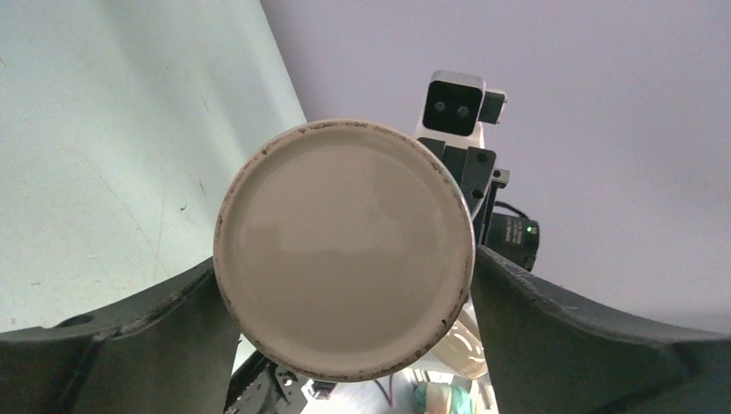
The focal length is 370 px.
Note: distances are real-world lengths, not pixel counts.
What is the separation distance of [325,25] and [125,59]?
15.88 inches

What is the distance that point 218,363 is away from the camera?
0.356ft

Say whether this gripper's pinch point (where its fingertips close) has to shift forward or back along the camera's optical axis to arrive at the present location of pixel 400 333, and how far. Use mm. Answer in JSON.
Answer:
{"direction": "back", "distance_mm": 43}

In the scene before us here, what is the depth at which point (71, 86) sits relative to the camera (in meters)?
0.434

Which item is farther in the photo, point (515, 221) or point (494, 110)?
point (515, 221)

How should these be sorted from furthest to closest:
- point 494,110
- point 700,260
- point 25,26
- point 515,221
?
point 700,260 > point 25,26 > point 515,221 > point 494,110

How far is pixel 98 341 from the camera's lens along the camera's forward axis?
6.1 cm

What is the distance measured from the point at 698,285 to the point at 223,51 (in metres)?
0.941

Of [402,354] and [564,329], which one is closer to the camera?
[564,329]

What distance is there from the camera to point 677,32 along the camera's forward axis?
0.527 metres

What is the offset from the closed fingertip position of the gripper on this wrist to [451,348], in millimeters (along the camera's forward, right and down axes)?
(287, 101, 148)

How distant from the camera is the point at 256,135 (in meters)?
0.675

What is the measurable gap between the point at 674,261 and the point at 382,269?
0.785 m

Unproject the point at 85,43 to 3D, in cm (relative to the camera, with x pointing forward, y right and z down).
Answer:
(45.6, -35.0, -20.5)

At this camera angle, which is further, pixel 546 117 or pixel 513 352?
pixel 546 117

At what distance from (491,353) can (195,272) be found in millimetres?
96

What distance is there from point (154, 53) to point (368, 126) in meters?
0.565

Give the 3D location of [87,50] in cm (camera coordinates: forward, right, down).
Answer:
(45.6, -34.8, -19.6)

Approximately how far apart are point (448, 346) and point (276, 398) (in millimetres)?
330

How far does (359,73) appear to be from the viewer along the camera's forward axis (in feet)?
2.544

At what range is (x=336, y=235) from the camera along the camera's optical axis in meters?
0.107

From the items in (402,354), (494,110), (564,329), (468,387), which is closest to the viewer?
(564,329)

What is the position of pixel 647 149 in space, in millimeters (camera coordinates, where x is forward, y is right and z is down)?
(609, 465, -98)

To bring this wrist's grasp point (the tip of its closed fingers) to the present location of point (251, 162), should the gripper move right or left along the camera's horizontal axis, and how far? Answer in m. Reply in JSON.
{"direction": "left", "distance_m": 0.031}

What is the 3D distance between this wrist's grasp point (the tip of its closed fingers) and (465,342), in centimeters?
32.4

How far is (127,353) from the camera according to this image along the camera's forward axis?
6.8 centimetres

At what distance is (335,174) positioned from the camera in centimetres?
10.7
